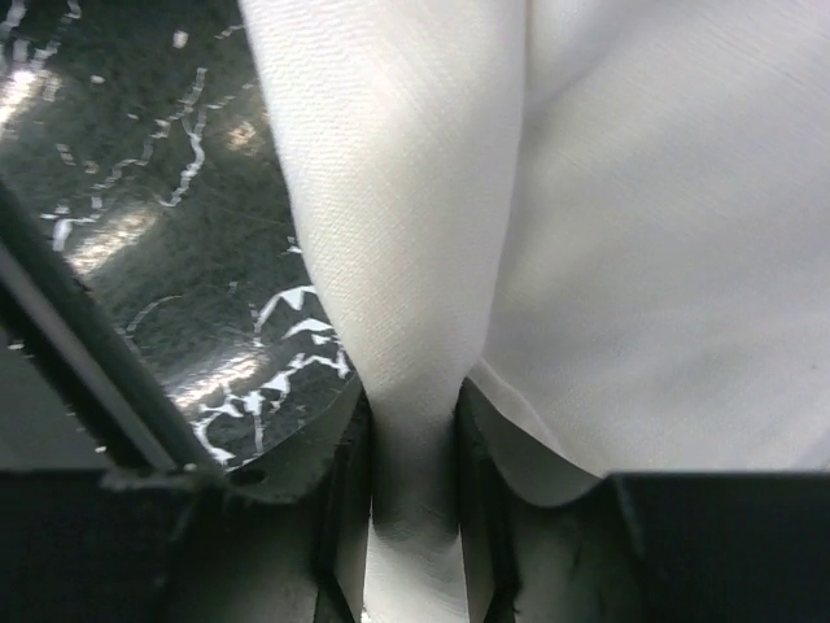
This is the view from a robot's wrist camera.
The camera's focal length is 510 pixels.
How much more forward travel do the fingers need to be level with the cream fabric seen at column 560, row 200? (in centimeters) Roughly is fine.
2 cm

lateral offset of the cream fabric seen at column 560, row 200 from the gripper fingers? (in centimeters) Roughly is fine.
Right by 4 cm

